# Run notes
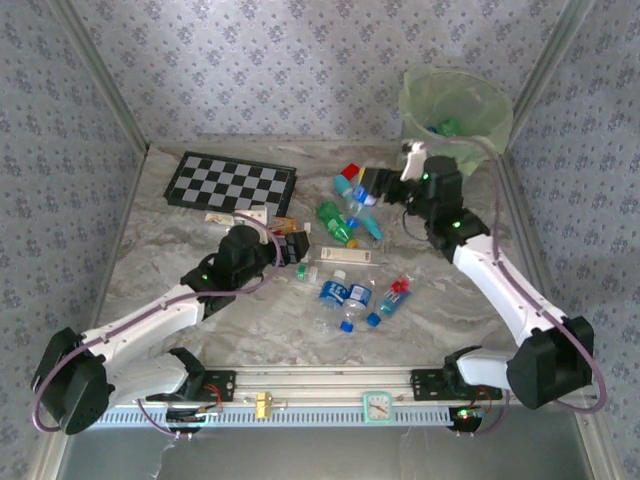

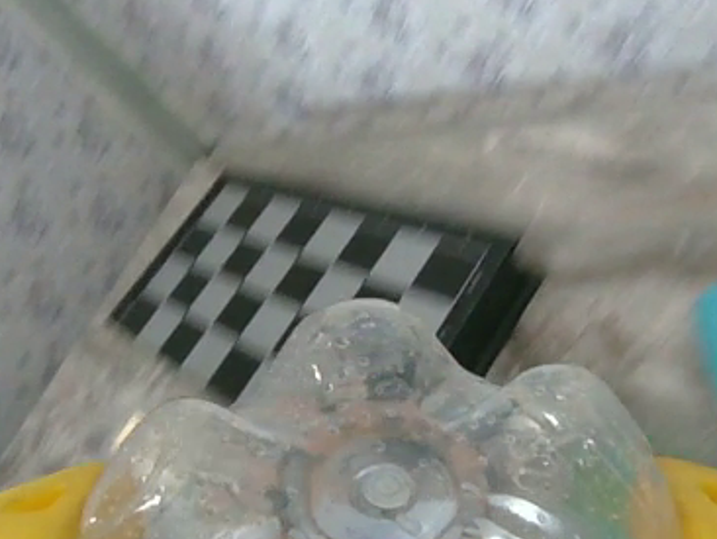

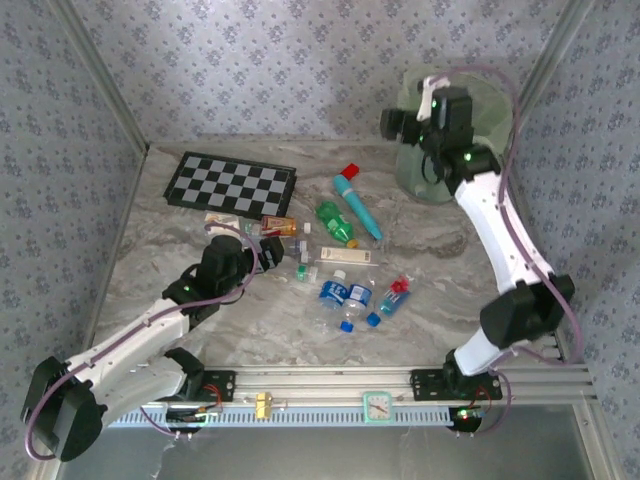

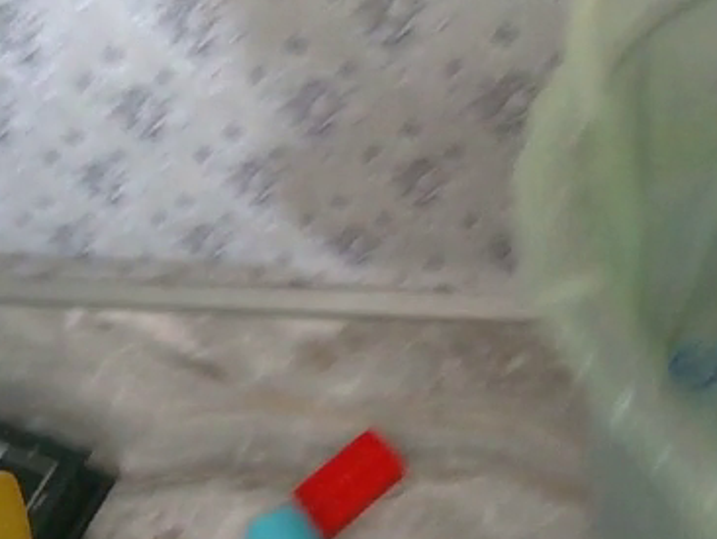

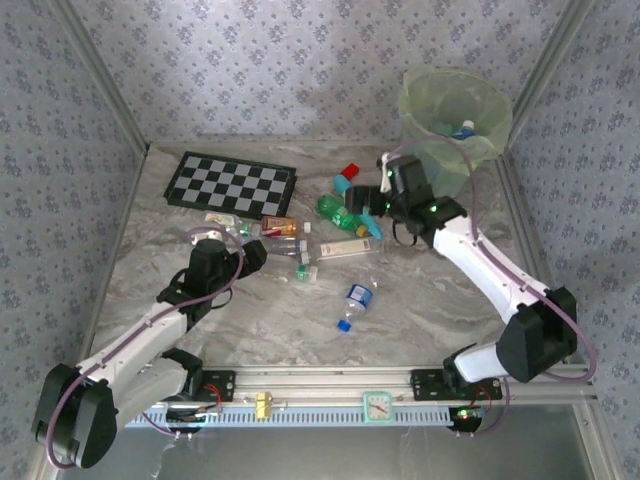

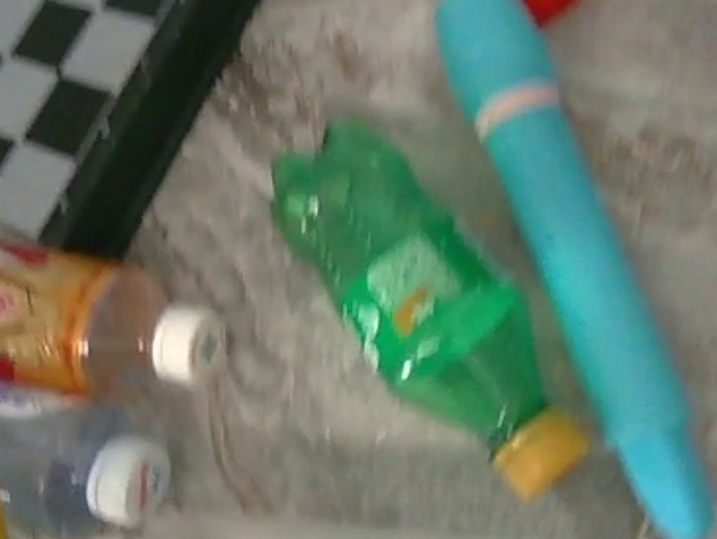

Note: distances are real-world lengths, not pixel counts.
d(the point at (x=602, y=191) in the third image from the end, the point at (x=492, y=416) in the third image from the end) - 284 mm.
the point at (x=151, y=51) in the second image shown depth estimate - 798 mm.
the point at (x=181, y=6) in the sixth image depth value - 371 mm.
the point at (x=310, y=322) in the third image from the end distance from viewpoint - 565 mm.
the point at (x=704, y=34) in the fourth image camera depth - 279 mm.
